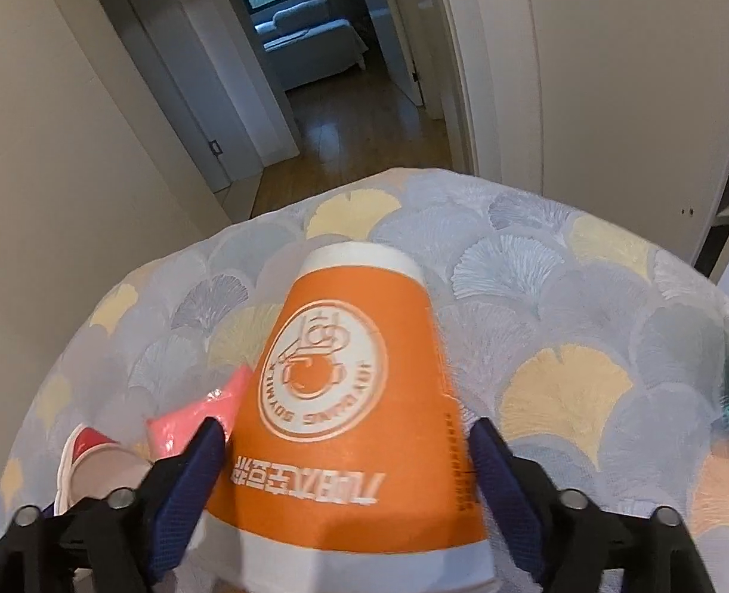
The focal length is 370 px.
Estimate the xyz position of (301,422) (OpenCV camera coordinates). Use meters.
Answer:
(-0.018, 0.035, 0.098)

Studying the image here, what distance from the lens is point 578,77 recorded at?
51.5 centimetres

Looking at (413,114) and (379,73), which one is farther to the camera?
(379,73)

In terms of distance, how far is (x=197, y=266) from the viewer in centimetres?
23.6

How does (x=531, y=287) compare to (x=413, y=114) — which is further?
(x=413, y=114)

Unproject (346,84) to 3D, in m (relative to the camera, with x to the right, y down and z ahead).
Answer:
(-0.140, -1.847, 2.816)

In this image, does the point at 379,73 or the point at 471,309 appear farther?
the point at 379,73

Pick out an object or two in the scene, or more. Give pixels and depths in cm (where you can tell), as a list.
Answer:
- pink wrapper (201, 415)
- open doorway (302, 51): 277.8 cm

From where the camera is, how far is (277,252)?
21.9 cm

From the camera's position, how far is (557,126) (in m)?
0.688

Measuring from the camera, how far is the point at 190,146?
189.4 centimetres

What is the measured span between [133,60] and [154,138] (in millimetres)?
1229

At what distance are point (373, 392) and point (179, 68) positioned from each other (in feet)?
7.115

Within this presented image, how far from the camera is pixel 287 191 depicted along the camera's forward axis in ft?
6.094

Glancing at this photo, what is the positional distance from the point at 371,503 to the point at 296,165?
214.6 cm

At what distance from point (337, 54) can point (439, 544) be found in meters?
3.595

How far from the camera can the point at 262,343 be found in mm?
181

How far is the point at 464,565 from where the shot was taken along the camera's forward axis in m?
0.080
